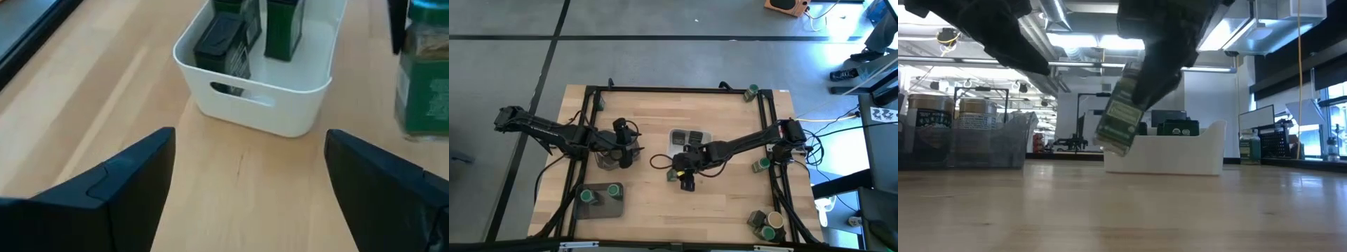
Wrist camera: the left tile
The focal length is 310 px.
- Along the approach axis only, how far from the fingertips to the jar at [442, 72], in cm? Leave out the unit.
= 10
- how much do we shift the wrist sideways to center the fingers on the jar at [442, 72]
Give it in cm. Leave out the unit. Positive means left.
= -14
